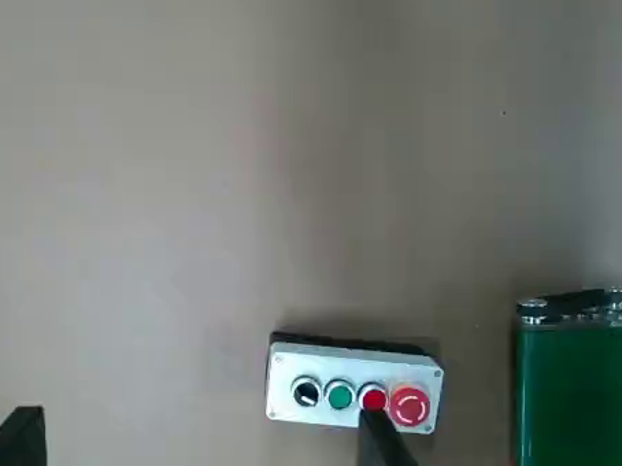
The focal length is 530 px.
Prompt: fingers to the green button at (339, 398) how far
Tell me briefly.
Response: 39.0 centimetres from the fingertips.

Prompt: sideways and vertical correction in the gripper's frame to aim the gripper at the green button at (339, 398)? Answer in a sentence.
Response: Shift 10.5 centimetres to the right and 14.3 centimetres down.

